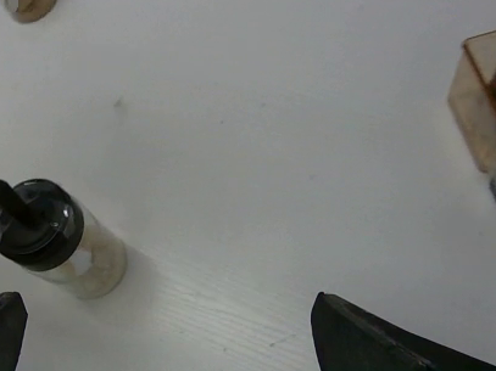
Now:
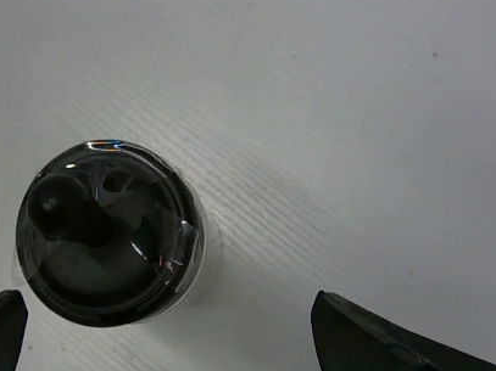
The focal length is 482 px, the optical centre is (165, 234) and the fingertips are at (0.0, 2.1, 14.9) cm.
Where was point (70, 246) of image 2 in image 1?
[14, 224]
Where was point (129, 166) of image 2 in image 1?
[37, 187]
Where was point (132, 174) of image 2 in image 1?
[39, 189]
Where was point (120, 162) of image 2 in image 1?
[34, 187]
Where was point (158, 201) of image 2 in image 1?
[51, 198]
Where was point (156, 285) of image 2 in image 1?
[52, 231]
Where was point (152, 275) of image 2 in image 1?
[50, 228]
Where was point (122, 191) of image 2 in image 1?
[35, 197]
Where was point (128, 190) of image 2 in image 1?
[37, 196]
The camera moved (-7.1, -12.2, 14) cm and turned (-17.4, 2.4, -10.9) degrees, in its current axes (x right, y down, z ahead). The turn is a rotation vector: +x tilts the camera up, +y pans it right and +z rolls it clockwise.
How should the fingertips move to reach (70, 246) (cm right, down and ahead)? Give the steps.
In image 1: (14, 224)
Lens distortion: small
With the camera's turn undone = (14, 224) rotated by (17.4, -2.4, 10.9) degrees = (1, 38)
Shift in y = 38 - 246 = -208 px
Pixels from centre = 38 - 234 = -196 px
Depth = (focal length · move down - pixels from centre · move ahead) / shift = (482 · (-12.2) - (-196) · 14) / (-208) = (-5880.4 - (-2744)) / (-208) = -3136.4 / (-208) = 15.1 cm
Right of the camera = (x - centre x) · depth / focal length = (70 - 165) · 15.1 / 482 = -3.0 cm
Down from the camera = (y - centre y) · depth / focal length = (246 - 234) · 15.1 / 482 = 0.4 cm
Offset = (right, down, depth) - fingertips = (-3.0, 0.4, 15.1) - (0.0, 2.1, 14.9) = (-3.0, -1.7, 0.2) cm
Between the fingers? maybe
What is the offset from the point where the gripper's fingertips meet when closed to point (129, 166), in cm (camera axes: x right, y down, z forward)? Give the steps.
In image 1: (37, 187)
Lens distortion: small
With the camera's turn undone = (37, 187) rotated by (17.4, -2.4, 10.9) degrees = (30, 0)
Shift in y = 0 - 166 = -166 px
Pixels from centre = 0 - 234 = -234 px
Depth = (focal length · move down - pixels from centre · move ahead) / shift = (482 · (-12.2) - (-234) · 14) / (-166) = (-5880.4 - (-3276)) / (-166) = -2604.4 / (-166) = 15.7 cm
Right of the camera = (x - centre x) · depth / focal length = (129 - 165) · 15.7 / 482 = -1.2 cm
Down from the camera = (y - centre y) · depth / focal length = (166 - 234) · 15.7 / 482 = -2.2 cm
Offset = (right, down, depth) - fingertips = (-1.2, -2.2, 15.7) - (0.0, 2.1, 14.9) = (-1.2, -4.3, 0.8) cm
Between the fingers? no
